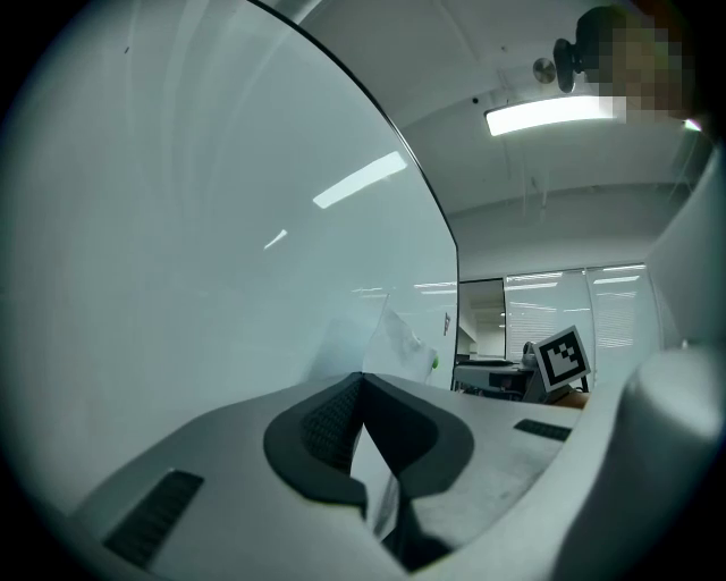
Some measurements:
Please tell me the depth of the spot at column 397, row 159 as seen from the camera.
9.8 inches
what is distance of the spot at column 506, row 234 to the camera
79.3 inches
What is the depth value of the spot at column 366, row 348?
6.1 inches
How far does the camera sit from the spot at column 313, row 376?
4.4 inches
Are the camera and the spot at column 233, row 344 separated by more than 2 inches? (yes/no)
yes
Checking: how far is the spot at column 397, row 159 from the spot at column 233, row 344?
13.1 inches
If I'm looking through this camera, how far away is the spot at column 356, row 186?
6.3 inches
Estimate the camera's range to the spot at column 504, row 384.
7.1 inches
